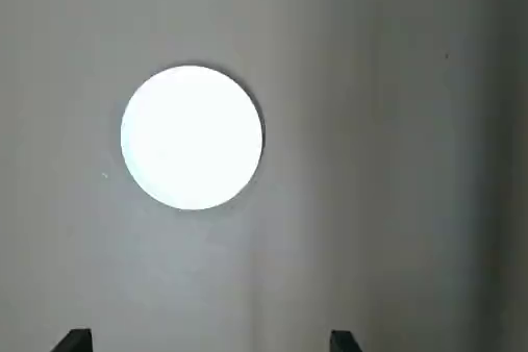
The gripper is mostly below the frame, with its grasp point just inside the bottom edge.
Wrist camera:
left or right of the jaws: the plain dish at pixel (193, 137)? left
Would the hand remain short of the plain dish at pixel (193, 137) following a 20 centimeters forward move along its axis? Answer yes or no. yes
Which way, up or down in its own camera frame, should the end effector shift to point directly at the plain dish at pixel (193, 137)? up
